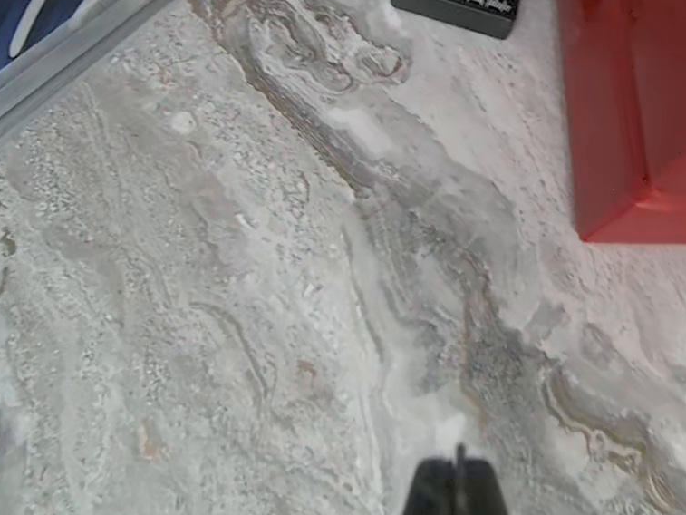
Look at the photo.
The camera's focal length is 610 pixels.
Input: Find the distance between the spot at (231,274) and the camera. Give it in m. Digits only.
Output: 0.284
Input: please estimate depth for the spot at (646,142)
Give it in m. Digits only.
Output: 0.206
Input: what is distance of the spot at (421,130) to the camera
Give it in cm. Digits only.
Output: 29.8
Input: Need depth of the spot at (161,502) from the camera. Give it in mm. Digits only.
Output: 266
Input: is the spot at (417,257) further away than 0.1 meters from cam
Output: yes
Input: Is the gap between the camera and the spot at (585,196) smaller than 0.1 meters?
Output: no
